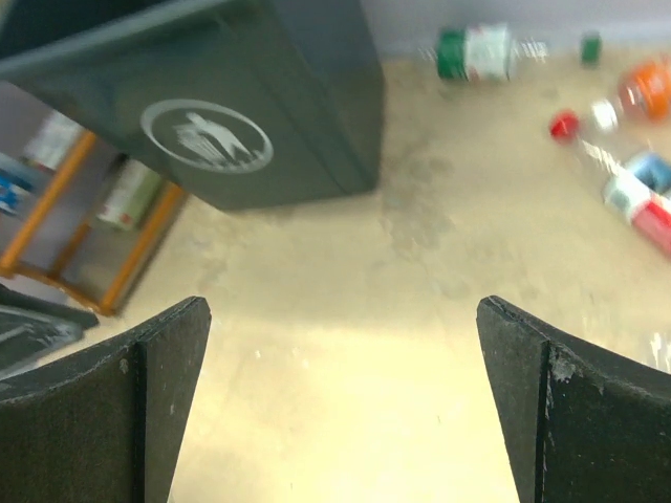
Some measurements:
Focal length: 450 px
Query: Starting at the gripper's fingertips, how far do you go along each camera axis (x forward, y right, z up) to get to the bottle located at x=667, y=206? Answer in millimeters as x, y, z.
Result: (261, 296, 62)
